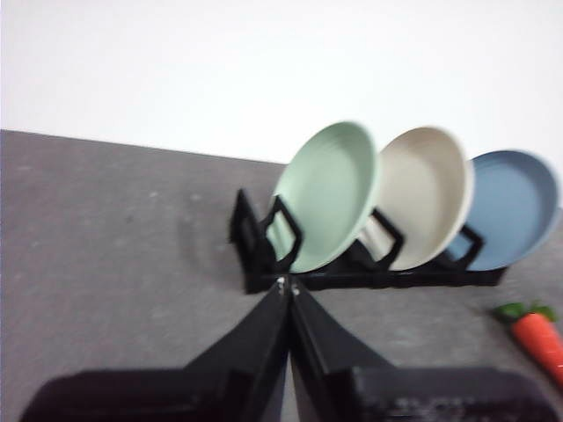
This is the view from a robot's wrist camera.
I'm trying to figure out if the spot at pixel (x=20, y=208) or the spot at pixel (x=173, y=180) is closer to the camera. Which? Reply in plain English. The closer one is the spot at pixel (x=20, y=208).
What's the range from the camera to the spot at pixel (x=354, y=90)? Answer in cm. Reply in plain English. That's 83.6 centimeters.
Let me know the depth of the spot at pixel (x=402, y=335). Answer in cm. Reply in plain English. Approximately 46.3 centimeters.
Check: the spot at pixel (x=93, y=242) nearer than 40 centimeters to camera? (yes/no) no
